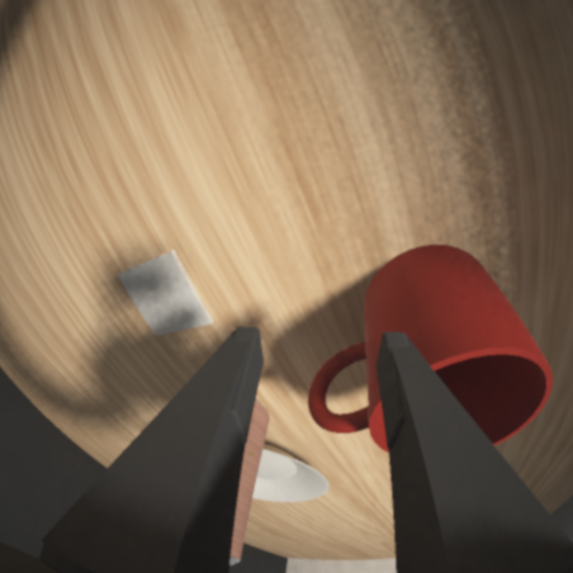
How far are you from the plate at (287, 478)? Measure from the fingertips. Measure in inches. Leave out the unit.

12.5

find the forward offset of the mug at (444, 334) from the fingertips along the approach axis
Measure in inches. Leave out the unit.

0.3

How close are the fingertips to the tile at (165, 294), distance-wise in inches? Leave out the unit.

5.3

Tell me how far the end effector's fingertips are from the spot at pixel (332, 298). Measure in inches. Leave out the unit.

3.3

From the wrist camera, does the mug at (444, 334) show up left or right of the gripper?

right

